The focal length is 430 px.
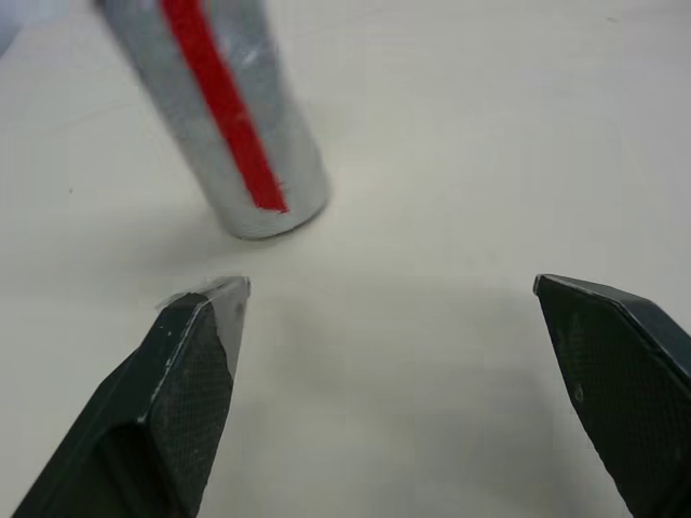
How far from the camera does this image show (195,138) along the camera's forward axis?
14.9 centimetres

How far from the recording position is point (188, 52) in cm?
12.6

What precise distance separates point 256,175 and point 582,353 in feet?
0.400

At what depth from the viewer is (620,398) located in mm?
69

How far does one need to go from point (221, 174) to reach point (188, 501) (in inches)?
4.67

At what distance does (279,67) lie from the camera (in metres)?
0.147

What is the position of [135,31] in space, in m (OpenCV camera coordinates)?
(-0.062, -0.067, 0.123)

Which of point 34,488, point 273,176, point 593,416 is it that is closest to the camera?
point 34,488

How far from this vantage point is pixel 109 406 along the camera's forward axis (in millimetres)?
58

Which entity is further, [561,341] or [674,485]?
[561,341]

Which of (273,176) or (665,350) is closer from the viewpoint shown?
(665,350)

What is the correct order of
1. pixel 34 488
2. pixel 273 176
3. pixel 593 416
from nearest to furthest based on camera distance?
pixel 34 488 < pixel 593 416 < pixel 273 176

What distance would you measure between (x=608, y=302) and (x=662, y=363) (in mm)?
14

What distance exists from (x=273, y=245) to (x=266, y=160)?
0.120 feet

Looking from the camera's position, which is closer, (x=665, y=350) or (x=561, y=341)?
(x=665, y=350)

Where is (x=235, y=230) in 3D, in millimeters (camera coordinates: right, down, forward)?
(-47, -13, 180)

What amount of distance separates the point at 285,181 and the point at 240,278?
0.074m

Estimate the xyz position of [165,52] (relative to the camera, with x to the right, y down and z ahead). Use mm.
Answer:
(-54, -63, 126)

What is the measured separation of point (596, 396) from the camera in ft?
0.248

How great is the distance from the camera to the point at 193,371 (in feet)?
0.223

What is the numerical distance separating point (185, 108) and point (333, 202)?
0.072 meters

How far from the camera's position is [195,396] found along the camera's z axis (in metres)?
0.068

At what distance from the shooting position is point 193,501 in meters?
0.066
